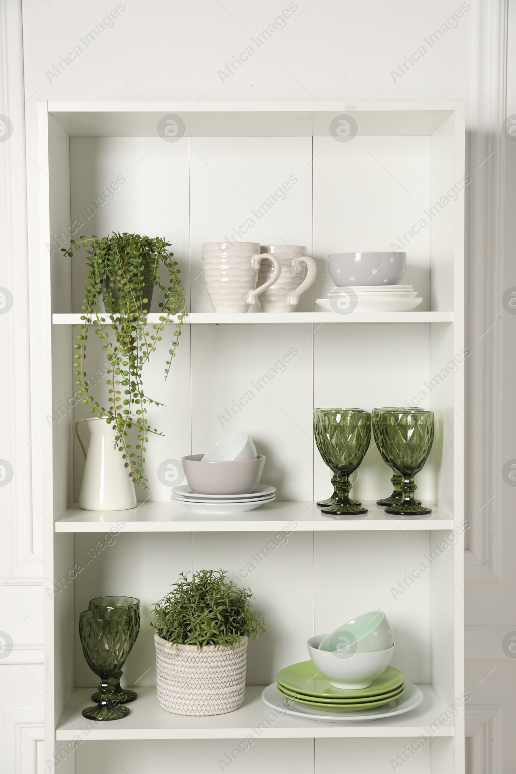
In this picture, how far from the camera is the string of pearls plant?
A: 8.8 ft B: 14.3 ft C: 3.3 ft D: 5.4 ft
D: 5.4 ft
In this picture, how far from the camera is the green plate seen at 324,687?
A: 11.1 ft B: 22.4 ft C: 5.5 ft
C: 5.5 ft
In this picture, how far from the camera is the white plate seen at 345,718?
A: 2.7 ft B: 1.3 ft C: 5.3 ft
C: 5.3 ft
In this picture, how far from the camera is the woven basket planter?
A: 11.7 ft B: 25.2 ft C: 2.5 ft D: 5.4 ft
D: 5.4 ft
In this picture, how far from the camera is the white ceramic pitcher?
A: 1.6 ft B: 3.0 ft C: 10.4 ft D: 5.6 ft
D: 5.6 ft
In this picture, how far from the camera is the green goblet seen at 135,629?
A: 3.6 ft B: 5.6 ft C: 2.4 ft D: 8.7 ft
B: 5.6 ft
